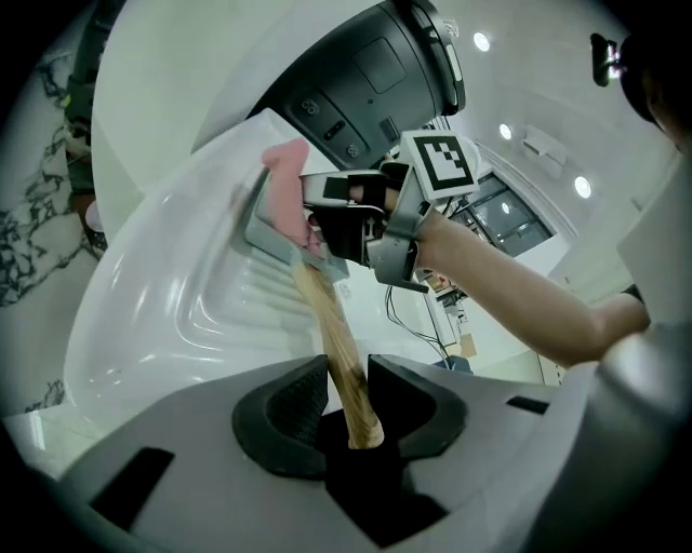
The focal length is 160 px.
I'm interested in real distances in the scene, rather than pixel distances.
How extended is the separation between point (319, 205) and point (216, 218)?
0.094 m

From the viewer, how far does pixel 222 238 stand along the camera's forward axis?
0.396ft

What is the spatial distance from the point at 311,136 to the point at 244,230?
51.9cm

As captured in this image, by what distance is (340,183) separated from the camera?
0.442ft

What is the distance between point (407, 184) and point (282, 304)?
0.167m

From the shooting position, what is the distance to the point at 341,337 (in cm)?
11.0

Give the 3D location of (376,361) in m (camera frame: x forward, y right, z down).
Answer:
(0.096, 0.019, 0.055)

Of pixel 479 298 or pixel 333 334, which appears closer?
pixel 333 334

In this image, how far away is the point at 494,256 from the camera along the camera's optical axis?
5.34 inches

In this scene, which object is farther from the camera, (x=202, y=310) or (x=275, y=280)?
(x=275, y=280)

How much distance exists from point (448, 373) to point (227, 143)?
0.292 m

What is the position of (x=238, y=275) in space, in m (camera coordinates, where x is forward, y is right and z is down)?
(0.132, -0.099, 0.001)

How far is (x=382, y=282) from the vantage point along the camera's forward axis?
16.0cm

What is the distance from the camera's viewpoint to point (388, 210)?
0.139m

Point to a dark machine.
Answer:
[368, 77]

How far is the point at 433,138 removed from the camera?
111 mm

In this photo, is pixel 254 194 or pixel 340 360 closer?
pixel 340 360

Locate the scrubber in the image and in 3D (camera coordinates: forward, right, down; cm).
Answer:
[287,192], at (13.7, -5.5, -7.6)

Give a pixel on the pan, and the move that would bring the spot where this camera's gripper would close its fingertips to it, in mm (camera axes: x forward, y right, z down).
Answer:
(270, 233), offset (48, -87, -96)

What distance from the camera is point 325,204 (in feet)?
0.466
